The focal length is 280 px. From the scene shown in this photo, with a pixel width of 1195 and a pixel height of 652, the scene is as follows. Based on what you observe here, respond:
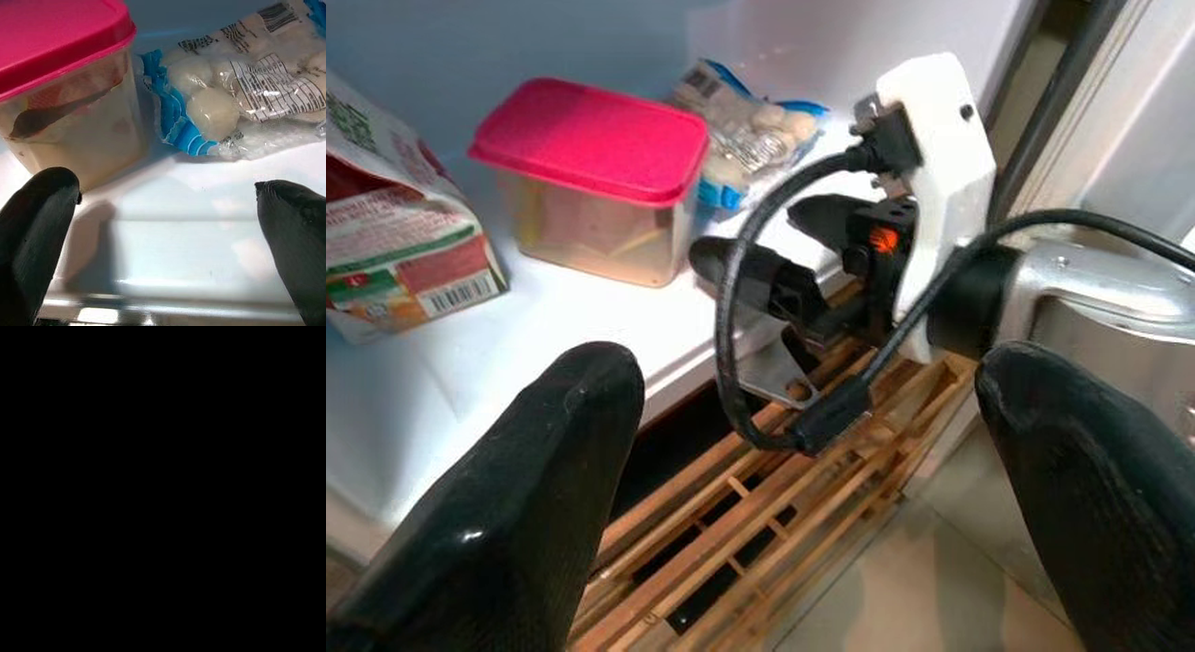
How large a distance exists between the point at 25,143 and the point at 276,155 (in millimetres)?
118

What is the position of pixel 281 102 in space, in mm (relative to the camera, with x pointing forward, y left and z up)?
(128, -53, 27)

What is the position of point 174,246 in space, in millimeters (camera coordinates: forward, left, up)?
(115, -5, -34)

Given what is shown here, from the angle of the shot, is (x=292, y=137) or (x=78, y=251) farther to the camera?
(x=292, y=137)

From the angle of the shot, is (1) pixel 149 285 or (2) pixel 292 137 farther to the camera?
(2) pixel 292 137

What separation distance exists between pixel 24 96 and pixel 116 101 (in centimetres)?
3.5

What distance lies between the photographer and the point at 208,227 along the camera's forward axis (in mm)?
120

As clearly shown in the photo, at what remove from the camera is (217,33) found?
0.536 feet

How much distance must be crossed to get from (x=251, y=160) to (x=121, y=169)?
0.216ft

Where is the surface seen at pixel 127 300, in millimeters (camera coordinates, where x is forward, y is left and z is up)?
(101, 13, -50)

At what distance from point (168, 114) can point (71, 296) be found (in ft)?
0.291

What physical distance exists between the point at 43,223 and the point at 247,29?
0.500 ft

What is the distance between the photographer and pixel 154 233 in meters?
0.118

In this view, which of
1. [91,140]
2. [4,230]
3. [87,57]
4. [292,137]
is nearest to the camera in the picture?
[4,230]

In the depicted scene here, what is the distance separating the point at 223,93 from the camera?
0.132 m

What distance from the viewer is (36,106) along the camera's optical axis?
94mm

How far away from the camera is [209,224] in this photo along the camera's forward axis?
12.1 cm

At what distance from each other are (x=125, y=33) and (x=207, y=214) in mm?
81

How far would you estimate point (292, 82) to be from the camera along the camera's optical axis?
0.430 ft

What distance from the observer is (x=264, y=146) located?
142mm

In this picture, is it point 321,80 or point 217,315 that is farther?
point 321,80

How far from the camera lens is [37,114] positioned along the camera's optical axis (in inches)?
3.80

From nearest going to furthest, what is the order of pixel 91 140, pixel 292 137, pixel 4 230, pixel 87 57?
1. pixel 4 230
2. pixel 87 57
3. pixel 91 140
4. pixel 292 137
